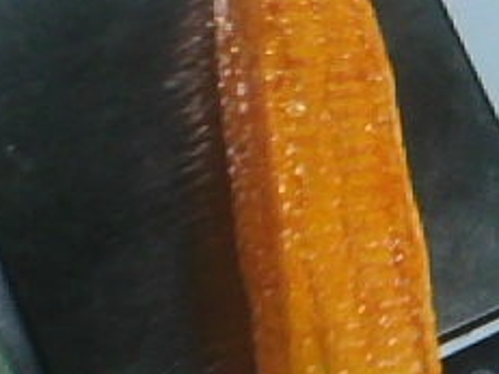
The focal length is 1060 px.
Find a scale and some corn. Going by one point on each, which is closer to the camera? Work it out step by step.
Scale: at (42, 35), depth ≈ 25.5 cm
Corn: at (329, 230), depth ≈ 22.2 cm
Depths: 22.2 < 25.5
Closer: corn
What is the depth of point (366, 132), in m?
0.231
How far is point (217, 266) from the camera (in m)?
0.253
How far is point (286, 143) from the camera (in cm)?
22.8
